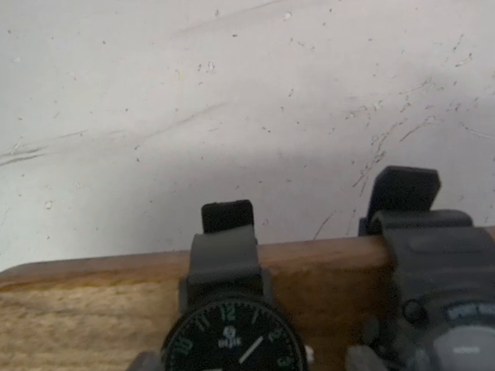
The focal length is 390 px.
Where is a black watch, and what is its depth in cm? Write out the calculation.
Position in the image: (233, 348)
Endpoints: (170, 330), (291, 324)
Span in the image = √((291 - 170)² + (330 - 324)²) = 121 px
Actual span ≈ 3.2 cm
Distance from the camera = focal length · actual span / span in the image = 390 · 3.2 / 121 = 10.3 cm
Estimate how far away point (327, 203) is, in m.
0.20
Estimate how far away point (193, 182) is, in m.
0.21
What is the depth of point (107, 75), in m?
0.22
